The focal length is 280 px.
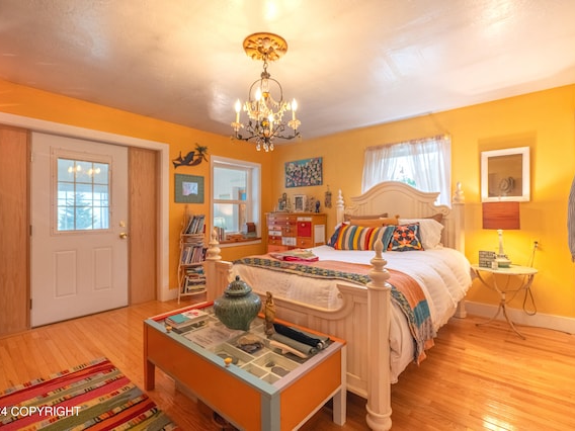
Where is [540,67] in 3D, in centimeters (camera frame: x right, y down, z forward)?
(214, -126, 234)

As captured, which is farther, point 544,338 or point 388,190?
point 388,190

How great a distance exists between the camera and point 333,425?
154 cm

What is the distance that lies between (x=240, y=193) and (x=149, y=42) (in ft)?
9.89

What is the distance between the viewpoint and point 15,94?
2740mm

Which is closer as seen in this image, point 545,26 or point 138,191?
point 545,26

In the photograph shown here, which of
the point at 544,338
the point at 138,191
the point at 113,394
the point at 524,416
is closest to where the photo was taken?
the point at 524,416

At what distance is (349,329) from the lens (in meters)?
1.60

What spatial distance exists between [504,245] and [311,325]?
8.19 ft

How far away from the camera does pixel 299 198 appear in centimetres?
462

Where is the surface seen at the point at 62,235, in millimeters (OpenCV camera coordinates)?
(-2424, 213, 3116)

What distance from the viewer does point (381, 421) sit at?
145cm

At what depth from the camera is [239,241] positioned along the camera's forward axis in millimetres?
4631

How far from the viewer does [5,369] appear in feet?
7.14

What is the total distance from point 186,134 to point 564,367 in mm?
4610

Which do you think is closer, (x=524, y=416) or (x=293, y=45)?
(x=524, y=416)

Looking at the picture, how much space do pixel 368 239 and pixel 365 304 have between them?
1.54 meters

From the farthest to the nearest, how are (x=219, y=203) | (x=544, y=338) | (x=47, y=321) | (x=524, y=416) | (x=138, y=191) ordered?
(x=219, y=203) → (x=138, y=191) → (x=47, y=321) → (x=544, y=338) → (x=524, y=416)

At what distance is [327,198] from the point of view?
441 centimetres

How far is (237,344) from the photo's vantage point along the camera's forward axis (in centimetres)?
152

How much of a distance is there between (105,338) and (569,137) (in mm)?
4767

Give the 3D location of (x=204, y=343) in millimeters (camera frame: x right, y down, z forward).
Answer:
(-443, 691, 1540)

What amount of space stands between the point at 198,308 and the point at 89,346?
1244mm
